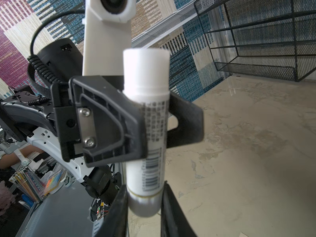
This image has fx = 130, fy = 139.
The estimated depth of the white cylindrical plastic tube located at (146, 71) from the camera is 2 in.
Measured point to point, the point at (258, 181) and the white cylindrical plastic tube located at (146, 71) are 16 in apart.
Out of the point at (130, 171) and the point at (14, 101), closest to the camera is the point at (130, 171).
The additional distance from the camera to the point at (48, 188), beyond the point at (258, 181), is 13 in.
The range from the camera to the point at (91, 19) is 4 in.
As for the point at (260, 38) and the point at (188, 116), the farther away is the point at (260, 38).
